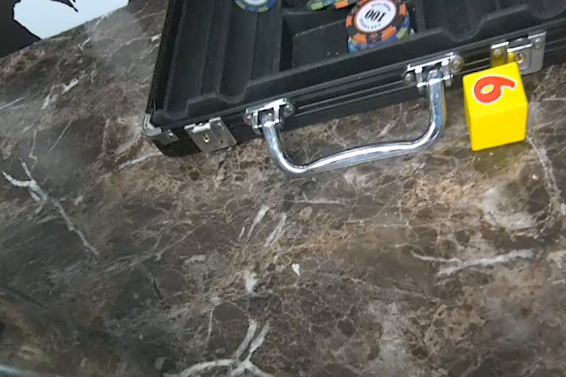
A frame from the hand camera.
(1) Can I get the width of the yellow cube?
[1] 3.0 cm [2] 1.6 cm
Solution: [1] 3.0 cm
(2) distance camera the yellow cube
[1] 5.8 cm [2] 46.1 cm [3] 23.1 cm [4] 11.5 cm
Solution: [3] 23.1 cm
